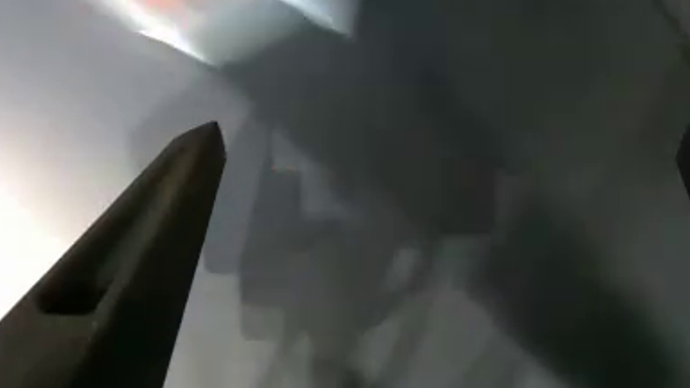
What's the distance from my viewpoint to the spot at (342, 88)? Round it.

approx. 8 in

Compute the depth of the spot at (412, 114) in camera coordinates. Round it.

approx. 8 in

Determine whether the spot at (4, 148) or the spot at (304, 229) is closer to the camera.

the spot at (4, 148)

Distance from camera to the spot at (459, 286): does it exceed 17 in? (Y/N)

N

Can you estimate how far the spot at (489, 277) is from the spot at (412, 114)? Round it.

approx. 3 in

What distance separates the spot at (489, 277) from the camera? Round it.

approx. 9 in

